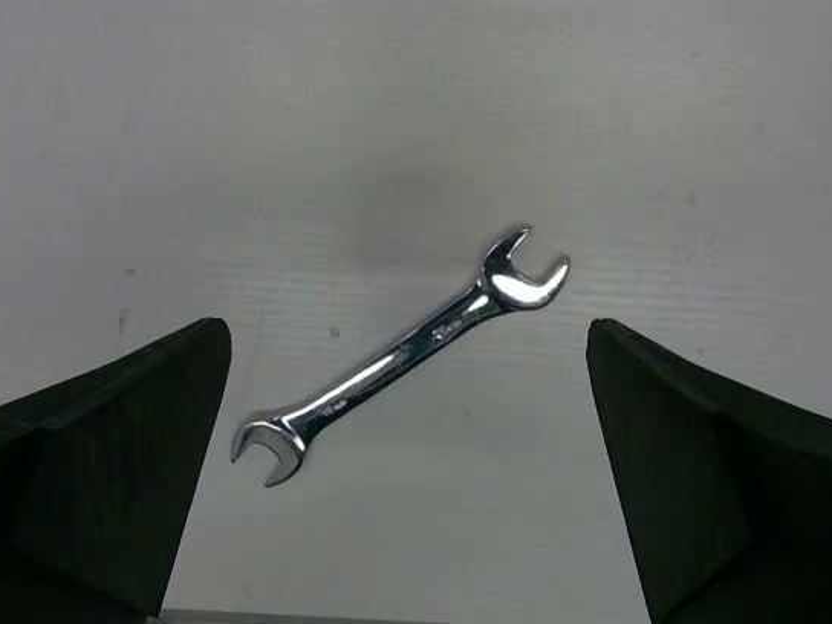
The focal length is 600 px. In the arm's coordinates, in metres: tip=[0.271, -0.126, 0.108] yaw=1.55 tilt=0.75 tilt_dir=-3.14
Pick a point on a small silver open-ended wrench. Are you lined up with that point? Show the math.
Small silver open-ended wrench: at (403, 357)
Spot straight below the gripper: (421, 270)
Gap right in the picture: about -0.008 m
Gap up in the picture: about -0.038 m
Picture right, in the arm's axes = (cos(yaw), sin(yaw)) = (cos(1.55), sin(1.55)) = (0.021, 1.000)
Picture up, in the arm's axes = (-sin(yaw), cos(yaw)) = (-1.000, 0.021)
Move = gap right * picture right + gap up * picture up = -0.008 * (0.021, 1.000) + (-0.038) * (-1.000, 0.021) = (0.038, -0.009) m
Goal = tip + move = (0.271, -0.126) + (0.038, -0.009) = (0.309, -0.135) m
Distance to move = sqrt(0.038^2 + (-0.009)^2) = 0.039 m
Lined up (within 0.02 m)? 0.039 >= 0.02, so no
